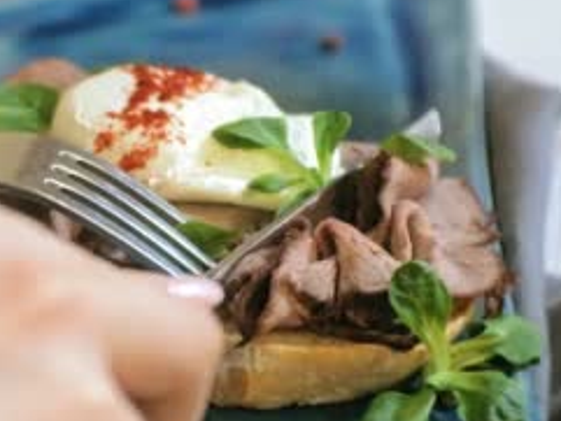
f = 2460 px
Along the camera's viewing axis, the sandwich is 23.9 inches out.
The fork has a depth from the camera of 22.7 inches.
The range from the camera to the toasted bread slice is 22.3 inches.
Looking through the camera, the poached egg is about 24.6 inches away.
